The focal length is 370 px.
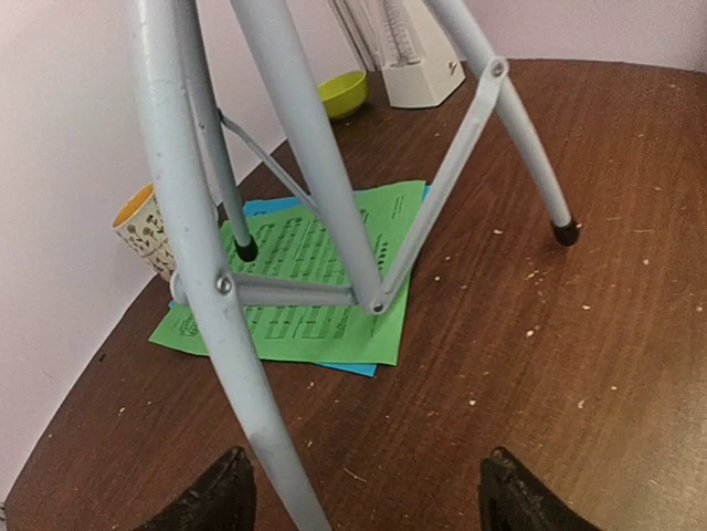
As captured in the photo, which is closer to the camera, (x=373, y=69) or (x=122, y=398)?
(x=122, y=398)

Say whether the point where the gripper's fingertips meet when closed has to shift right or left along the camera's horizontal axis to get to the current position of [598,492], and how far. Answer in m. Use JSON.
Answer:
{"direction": "right", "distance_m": 0.127}

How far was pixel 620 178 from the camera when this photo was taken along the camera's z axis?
276 millimetres

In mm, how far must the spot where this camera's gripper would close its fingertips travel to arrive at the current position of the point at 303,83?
133

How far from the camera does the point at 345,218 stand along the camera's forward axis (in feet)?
0.56

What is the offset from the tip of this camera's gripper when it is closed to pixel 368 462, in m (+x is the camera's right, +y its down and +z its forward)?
(0.002, 0.068, 0.129)

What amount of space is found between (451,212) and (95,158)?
504mm

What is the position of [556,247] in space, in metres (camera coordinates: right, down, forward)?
(0.152, -0.023, 0.266)

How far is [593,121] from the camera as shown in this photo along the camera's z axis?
339 millimetres

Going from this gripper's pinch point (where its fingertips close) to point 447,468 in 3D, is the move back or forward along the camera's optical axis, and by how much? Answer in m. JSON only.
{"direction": "forward", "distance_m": 0.107}

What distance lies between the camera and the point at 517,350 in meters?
0.23

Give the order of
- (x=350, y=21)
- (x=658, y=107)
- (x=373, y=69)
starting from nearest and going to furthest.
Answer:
(x=658, y=107)
(x=350, y=21)
(x=373, y=69)

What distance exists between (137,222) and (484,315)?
0.40 meters

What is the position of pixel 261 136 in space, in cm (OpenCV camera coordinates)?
(-18.7, -25.5, 63.1)

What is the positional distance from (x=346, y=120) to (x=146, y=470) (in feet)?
1.86

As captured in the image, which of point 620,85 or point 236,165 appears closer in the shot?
point 620,85

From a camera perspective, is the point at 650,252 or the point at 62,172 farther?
the point at 62,172

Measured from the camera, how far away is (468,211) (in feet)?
1.08

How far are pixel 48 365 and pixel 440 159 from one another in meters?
0.65

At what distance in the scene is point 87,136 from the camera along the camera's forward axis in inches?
16.51

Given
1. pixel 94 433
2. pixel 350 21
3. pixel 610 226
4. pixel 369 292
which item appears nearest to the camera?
pixel 369 292

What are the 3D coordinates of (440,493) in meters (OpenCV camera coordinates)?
(0.045, 0.128, 0.192)

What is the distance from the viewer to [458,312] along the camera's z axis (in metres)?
0.27

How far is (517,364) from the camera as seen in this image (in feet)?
0.73

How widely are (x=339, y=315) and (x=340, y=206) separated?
0.16m

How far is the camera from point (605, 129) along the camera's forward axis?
0.32 m

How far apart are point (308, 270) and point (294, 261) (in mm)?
29
